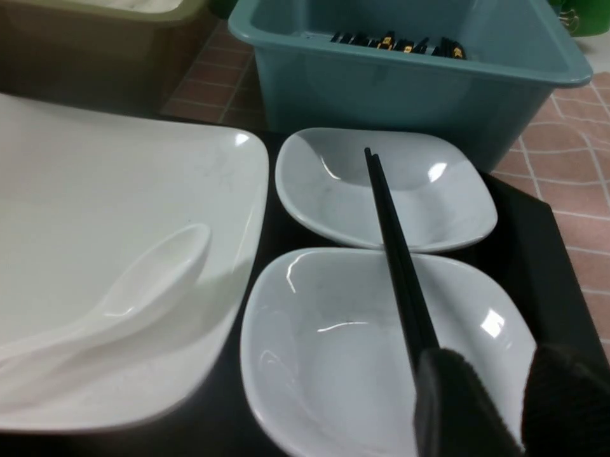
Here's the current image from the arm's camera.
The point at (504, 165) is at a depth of 0.453 m.
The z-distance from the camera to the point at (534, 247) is 0.327 m.
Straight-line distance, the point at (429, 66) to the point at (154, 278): 0.205 m.
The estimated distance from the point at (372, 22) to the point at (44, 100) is 0.343 m.
